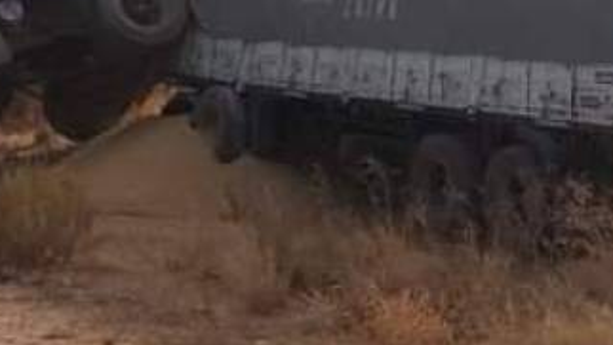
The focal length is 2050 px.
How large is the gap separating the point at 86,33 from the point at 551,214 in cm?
895

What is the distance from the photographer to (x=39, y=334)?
38.8 ft

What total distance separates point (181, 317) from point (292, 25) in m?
7.68

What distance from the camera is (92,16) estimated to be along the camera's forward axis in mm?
21855

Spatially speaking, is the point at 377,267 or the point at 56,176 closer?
the point at 377,267

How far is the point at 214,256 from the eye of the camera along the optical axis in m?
14.0

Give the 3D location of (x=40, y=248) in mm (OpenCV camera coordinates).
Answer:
(-1872, 539, 14430)

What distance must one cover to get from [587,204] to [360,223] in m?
2.54

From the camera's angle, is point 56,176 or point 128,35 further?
point 128,35

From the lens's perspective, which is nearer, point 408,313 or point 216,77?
point 408,313

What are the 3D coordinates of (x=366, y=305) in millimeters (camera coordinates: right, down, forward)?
(328, 732, 11365)

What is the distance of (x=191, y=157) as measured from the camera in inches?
820

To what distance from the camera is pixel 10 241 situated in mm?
14367

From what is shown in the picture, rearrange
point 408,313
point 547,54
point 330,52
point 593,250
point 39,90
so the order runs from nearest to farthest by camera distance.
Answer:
1. point 408,313
2. point 593,250
3. point 547,54
4. point 330,52
5. point 39,90

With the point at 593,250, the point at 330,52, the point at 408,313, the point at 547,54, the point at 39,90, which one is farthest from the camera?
the point at 39,90

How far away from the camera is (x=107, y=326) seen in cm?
1219

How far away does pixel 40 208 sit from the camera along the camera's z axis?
47.9ft

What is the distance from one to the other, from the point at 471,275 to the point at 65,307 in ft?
8.48

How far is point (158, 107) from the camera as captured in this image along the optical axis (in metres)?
24.0

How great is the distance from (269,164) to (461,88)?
12.9 ft

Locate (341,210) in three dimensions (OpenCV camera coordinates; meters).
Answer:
(0.30, 0.33, 17.67)

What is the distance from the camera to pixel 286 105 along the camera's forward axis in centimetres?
2010

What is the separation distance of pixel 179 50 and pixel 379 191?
4769mm
